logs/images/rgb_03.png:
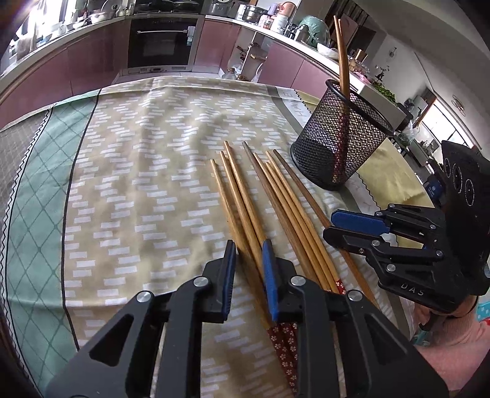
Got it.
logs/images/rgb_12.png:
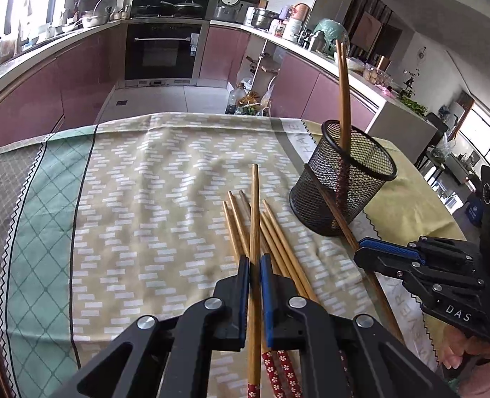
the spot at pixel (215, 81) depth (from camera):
2227mm
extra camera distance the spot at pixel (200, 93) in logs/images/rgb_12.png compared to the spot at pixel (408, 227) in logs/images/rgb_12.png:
1792mm
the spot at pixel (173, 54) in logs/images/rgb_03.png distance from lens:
1617mm
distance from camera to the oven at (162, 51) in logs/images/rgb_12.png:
1749mm
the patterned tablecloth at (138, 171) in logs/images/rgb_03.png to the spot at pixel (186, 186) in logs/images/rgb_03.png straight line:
46mm
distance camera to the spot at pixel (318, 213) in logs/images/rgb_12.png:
217mm
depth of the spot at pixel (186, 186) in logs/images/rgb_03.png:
148mm
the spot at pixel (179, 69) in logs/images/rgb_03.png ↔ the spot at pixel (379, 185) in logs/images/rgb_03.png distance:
2448mm
